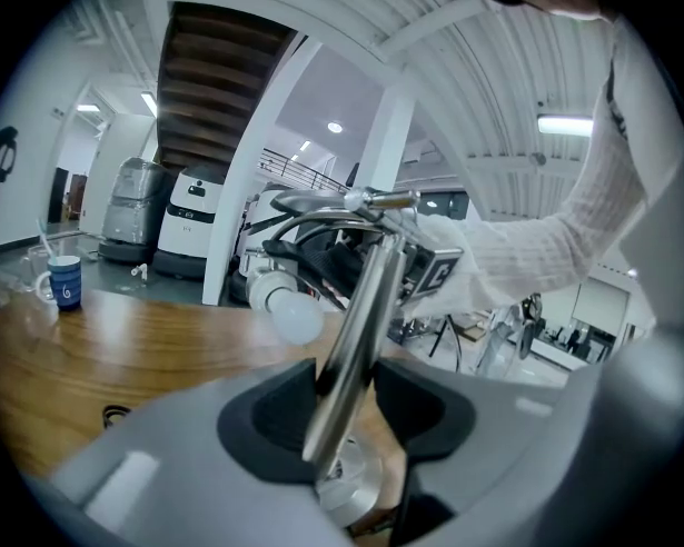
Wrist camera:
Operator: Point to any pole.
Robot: [365, 315]
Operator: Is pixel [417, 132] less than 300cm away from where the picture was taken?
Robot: no
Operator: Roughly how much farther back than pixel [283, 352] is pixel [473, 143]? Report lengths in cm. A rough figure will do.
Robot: ~114cm
